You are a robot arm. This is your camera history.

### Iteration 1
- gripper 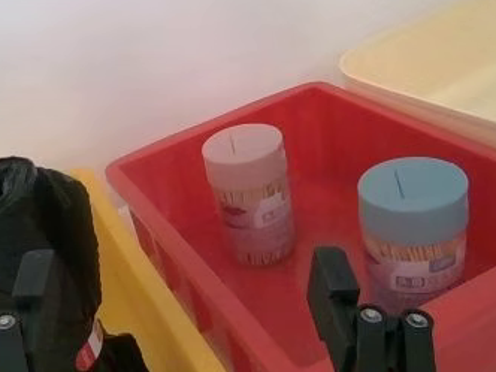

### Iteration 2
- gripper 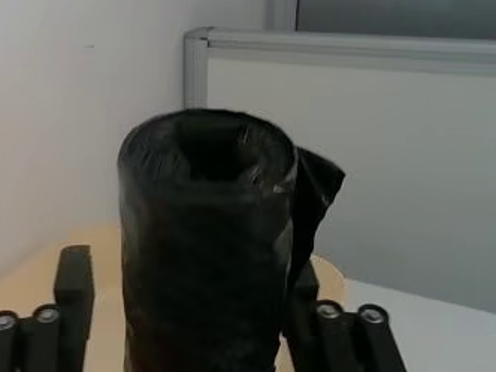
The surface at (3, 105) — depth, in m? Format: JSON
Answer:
{"estimate_m": 0.440}
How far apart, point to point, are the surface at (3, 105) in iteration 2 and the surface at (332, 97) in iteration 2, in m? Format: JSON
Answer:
{"estimate_m": 0.374}
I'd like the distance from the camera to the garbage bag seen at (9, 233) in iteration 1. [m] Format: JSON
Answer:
{"estimate_m": 0.173}
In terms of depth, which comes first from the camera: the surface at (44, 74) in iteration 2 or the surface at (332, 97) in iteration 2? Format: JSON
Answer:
{"estimate": "surface at (44, 74) in iteration 2"}
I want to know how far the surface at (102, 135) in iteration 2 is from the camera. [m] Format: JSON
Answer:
{"estimate_m": 0.581}
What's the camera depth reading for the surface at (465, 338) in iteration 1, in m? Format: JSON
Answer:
{"estimate_m": 0.270}
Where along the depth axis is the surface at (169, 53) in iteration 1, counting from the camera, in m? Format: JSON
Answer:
{"estimate_m": 0.485}
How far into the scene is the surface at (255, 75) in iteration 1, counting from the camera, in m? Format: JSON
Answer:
{"estimate_m": 0.536}
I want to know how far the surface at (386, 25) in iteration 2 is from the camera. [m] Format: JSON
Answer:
{"estimate_m": 0.935}
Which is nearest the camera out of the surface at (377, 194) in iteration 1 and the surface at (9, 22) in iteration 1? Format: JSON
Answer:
{"estimate": "surface at (377, 194) in iteration 1"}
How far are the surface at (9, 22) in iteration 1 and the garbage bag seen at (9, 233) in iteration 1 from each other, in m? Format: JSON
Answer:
{"estimate_m": 0.290}
